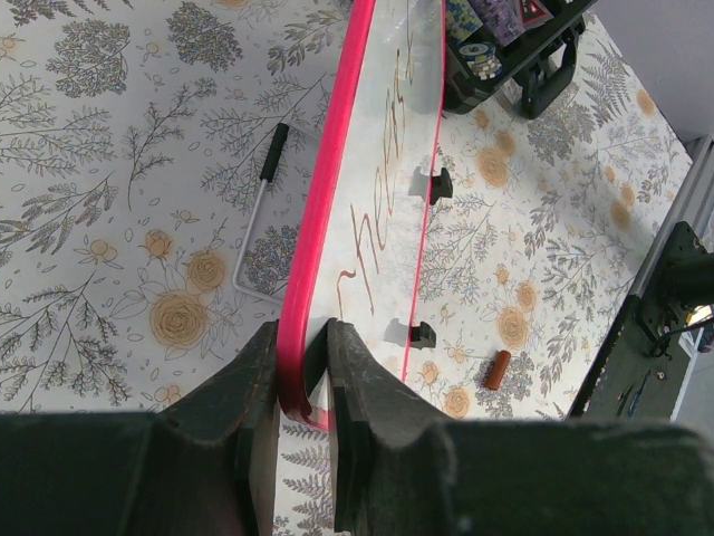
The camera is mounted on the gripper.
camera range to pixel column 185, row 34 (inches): 15
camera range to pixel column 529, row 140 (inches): 23
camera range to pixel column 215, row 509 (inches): 2
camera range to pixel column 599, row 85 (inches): 27
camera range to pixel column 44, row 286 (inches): 11
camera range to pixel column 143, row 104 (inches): 14
